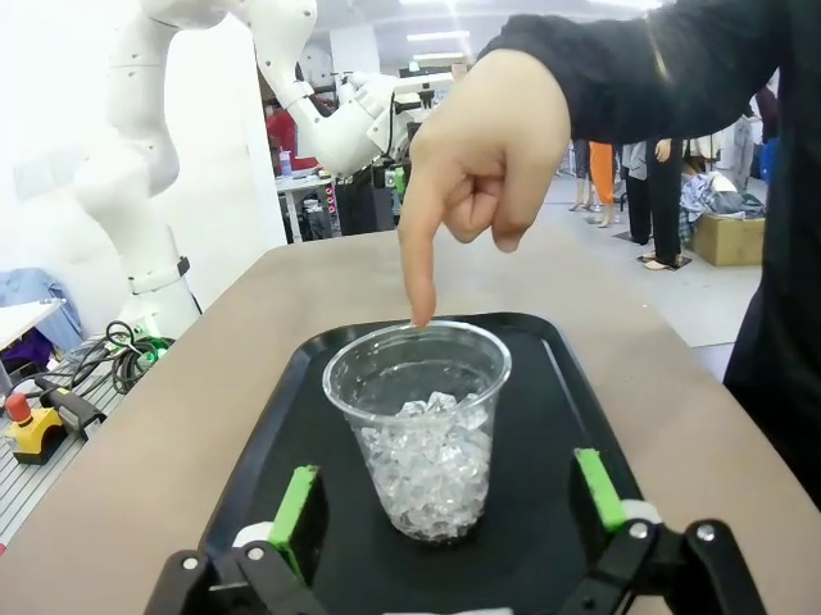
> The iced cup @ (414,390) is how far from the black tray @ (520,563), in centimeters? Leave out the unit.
12
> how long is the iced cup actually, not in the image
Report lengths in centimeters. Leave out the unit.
11
